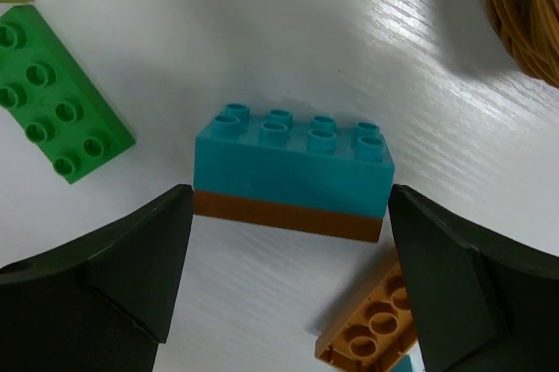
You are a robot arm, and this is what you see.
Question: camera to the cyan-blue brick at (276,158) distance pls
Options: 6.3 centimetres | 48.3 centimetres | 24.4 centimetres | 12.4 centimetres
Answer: 12.4 centimetres

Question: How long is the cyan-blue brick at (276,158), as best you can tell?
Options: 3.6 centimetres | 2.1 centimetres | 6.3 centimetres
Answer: 6.3 centimetres

